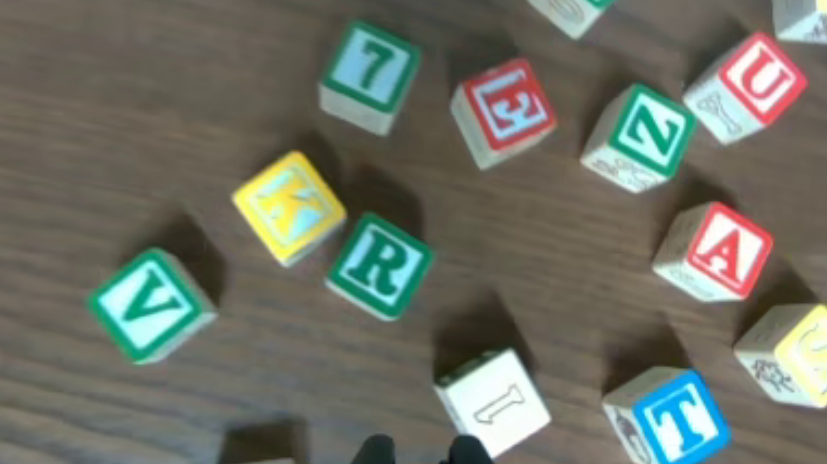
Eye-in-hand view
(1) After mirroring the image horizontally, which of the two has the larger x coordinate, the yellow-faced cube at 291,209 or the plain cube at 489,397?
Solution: the yellow-faced cube
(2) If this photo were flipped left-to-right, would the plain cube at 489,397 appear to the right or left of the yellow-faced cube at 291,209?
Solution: left
